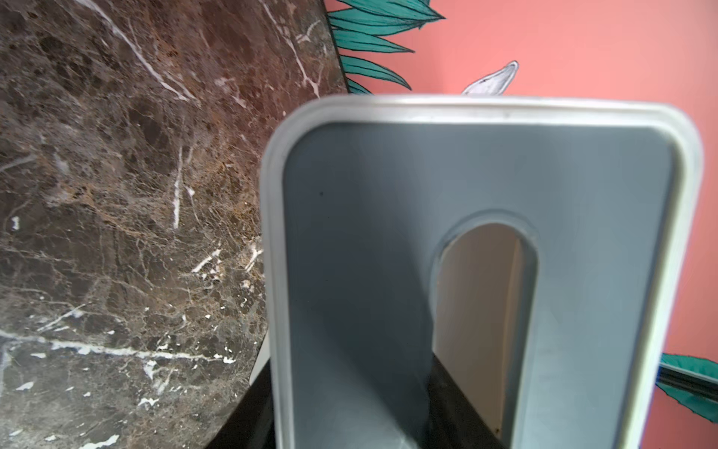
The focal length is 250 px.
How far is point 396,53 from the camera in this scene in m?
0.464

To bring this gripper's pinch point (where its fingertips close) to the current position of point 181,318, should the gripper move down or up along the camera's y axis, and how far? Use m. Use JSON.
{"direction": "down", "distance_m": 0.061}

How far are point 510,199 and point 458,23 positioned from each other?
450 millimetres

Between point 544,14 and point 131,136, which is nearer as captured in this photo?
point 131,136

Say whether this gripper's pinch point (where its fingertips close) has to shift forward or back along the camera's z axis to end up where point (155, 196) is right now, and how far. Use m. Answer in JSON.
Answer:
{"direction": "forward", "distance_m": 0.166}

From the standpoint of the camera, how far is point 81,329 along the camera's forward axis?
22.8 centimetres

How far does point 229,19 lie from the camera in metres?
0.299

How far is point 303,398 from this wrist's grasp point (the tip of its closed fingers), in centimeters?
3.2

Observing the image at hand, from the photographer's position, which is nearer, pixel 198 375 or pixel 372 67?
pixel 198 375

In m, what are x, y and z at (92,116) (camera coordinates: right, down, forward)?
(-0.224, -0.082, 0.217)

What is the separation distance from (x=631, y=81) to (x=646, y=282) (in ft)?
1.493

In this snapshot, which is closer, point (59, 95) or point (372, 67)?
point (59, 95)

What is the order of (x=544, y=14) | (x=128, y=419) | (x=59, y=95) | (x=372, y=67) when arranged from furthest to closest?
1. (x=372, y=67)
2. (x=544, y=14)
3. (x=128, y=419)
4. (x=59, y=95)

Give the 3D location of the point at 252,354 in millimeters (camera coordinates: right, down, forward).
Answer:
(-154, 197, 388)

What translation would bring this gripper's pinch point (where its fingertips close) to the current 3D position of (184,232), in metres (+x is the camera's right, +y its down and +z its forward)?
(-0.192, -0.034, 0.193)

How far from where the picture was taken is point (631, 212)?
0.071m

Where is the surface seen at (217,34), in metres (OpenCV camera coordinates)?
(-0.156, -0.199, 0.291)

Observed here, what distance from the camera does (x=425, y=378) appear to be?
0.233 ft

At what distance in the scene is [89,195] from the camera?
0.221 meters

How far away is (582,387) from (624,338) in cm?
1.9

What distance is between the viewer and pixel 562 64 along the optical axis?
0.374 m

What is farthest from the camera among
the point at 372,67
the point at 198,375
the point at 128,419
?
the point at 372,67

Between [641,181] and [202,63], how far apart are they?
0.360 meters

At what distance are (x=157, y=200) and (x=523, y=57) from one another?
53.0 cm

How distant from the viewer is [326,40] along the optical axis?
0.435 meters

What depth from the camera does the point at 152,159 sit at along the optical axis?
0.256 metres

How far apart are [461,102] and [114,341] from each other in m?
0.352
